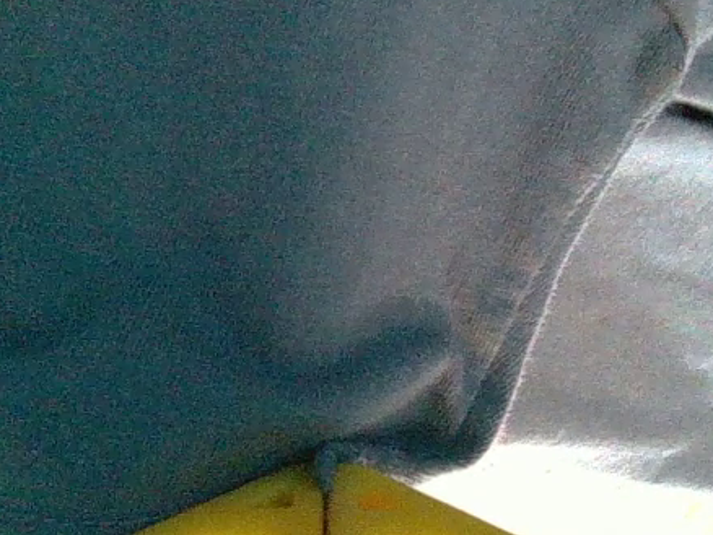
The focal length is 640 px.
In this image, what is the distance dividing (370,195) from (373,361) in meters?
0.033

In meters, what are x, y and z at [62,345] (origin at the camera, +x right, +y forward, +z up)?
(-0.050, 0.105, -0.013)

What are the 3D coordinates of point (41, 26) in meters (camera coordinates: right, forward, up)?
(-0.047, 0.091, 0.036)

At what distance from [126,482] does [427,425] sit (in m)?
0.063

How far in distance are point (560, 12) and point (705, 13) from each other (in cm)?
3.5

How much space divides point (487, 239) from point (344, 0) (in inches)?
2.33

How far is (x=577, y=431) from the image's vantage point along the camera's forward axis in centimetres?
18.9

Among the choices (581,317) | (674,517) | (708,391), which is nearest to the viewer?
(581,317)

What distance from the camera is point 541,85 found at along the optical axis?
130 mm

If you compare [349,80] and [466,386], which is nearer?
[349,80]

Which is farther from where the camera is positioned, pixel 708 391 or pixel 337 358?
pixel 708 391

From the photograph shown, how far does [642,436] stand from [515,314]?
0.301 feet

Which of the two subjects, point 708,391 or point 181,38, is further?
point 708,391

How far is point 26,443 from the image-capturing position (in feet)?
0.338

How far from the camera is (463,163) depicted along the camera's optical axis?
0.131 metres

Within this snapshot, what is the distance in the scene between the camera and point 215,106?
0.106m

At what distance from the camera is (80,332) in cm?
10.6

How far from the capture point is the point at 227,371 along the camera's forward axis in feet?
0.374

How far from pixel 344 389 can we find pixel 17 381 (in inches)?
2.27

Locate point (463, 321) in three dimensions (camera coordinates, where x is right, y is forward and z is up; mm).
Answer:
(23, 141, -12)

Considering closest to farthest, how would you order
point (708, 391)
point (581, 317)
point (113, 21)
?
point (113, 21) < point (581, 317) < point (708, 391)

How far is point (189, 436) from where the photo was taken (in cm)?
11.0

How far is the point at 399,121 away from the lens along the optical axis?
12.1 cm
